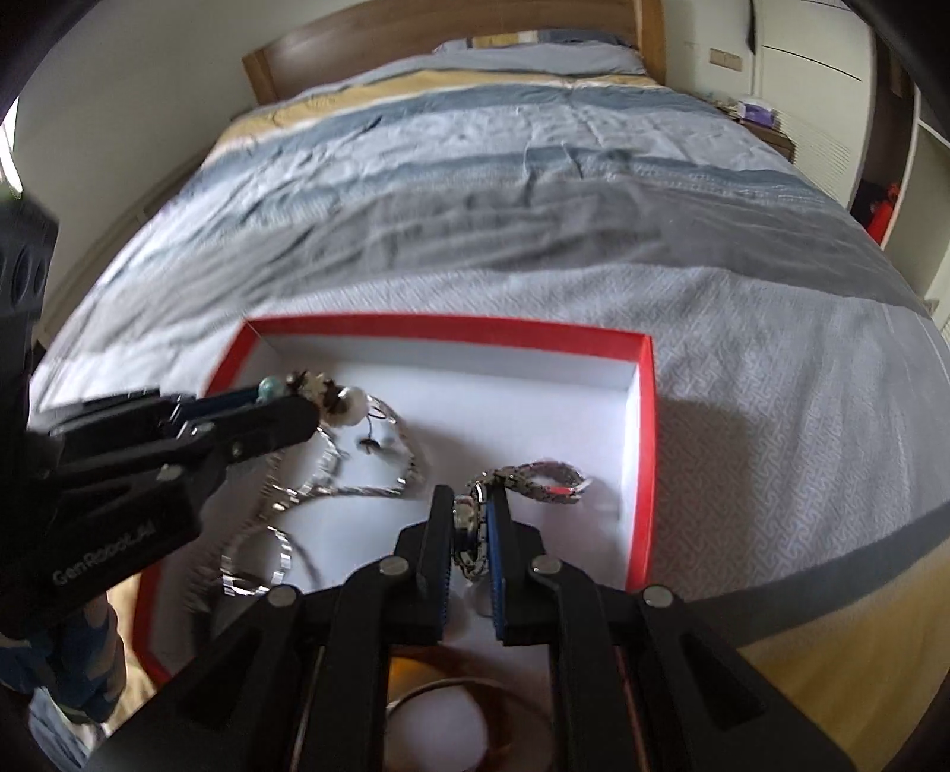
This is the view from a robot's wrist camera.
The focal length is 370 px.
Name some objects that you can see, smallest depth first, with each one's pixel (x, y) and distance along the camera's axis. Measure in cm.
silver bracelet: [551, 481], 13.4 cm
red and white box: [474, 395], 16.6 cm

